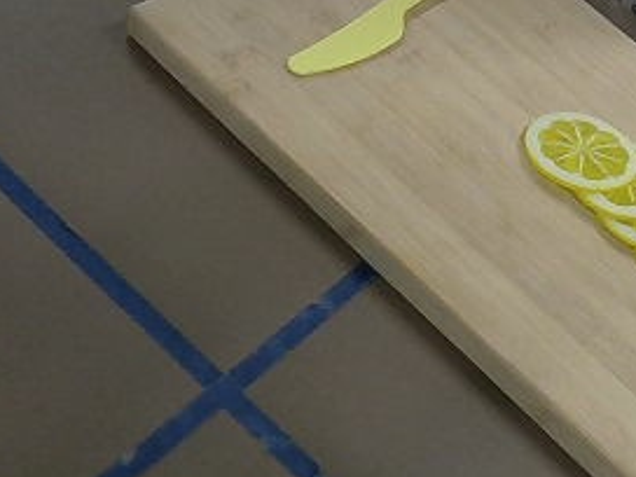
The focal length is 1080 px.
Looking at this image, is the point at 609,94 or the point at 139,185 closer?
the point at 139,185

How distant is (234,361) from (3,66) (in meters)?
0.178

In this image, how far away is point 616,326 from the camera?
0.477 m

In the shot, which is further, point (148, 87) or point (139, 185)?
point (148, 87)

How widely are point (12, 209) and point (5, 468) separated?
0.113m

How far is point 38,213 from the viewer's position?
18.26 inches

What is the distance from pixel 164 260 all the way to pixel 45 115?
9.0 centimetres

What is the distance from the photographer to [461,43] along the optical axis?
1.865 ft

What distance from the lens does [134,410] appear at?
1.383 ft

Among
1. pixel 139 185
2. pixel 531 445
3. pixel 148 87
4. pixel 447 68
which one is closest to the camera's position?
pixel 531 445

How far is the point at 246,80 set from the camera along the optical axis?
51.4 centimetres

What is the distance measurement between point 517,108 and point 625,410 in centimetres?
17.2

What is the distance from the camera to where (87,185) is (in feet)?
1.570

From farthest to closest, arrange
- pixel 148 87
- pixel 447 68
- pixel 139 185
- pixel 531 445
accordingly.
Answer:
pixel 447 68 > pixel 148 87 > pixel 139 185 > pixel 531 445

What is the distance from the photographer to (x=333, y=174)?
0.493 meters

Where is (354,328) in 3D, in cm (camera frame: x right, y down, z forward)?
(1.6, 3.8, 46.6)

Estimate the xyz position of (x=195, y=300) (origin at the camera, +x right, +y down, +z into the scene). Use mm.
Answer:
(-49, 25, 456)

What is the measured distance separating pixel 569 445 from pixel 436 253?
0.101 meters

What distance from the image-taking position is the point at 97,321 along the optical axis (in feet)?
1.444

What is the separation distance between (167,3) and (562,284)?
0.232m

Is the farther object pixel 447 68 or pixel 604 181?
pixel 447 68

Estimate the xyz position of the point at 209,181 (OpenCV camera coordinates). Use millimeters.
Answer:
(-48, -26, 495)

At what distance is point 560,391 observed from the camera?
17.73 inches
